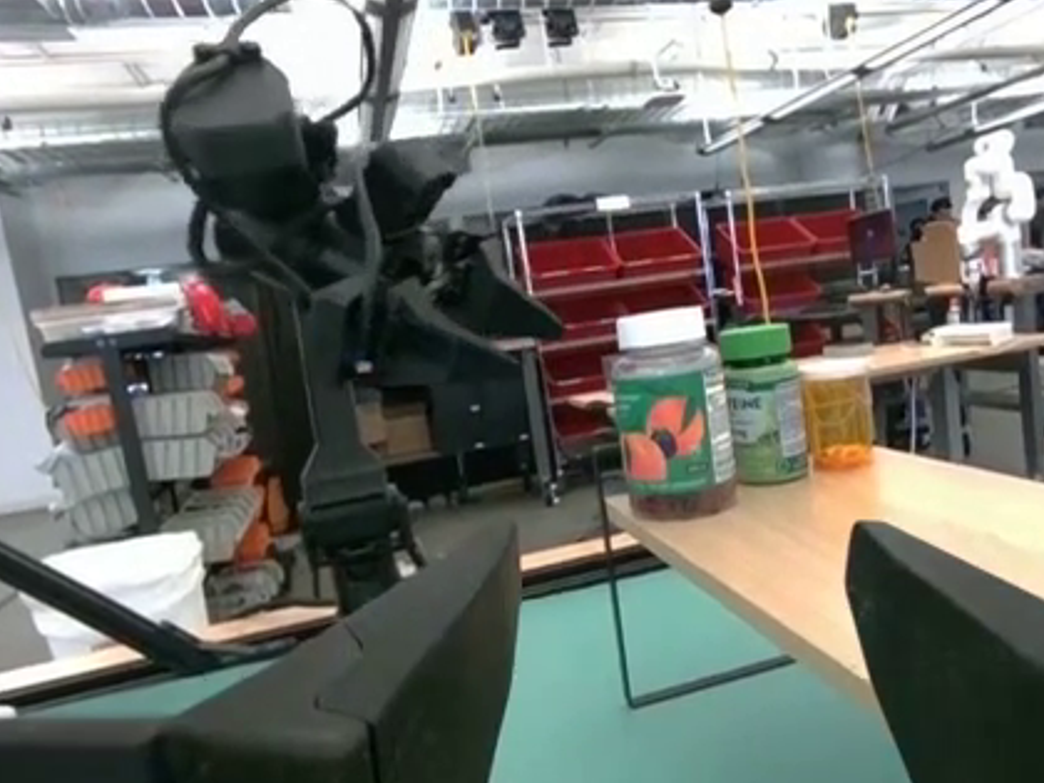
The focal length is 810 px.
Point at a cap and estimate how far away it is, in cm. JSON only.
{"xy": [664, 326], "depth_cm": 46.2}
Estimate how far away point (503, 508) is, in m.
4.08
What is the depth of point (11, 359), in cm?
494.5
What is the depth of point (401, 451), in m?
4.16
